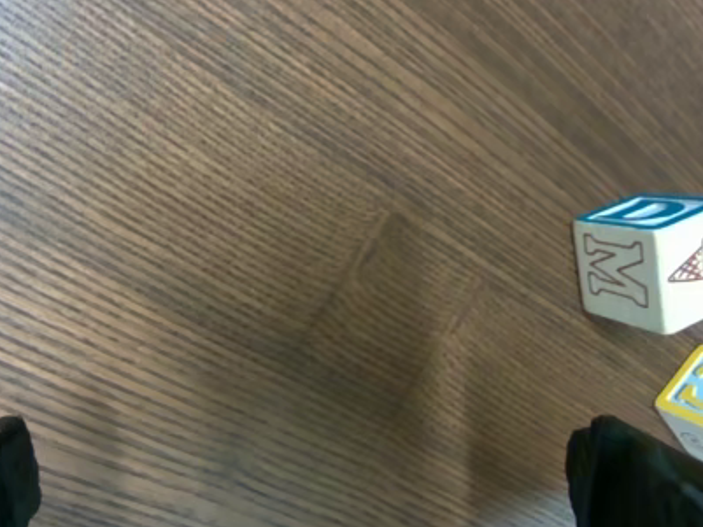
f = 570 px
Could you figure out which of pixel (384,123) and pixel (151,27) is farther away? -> pixel (384,123)
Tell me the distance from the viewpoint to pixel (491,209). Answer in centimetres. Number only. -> 16.5
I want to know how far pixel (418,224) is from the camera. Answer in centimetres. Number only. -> 15.6
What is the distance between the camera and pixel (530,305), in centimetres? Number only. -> 17.7
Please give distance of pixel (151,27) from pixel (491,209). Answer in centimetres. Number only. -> 10.1
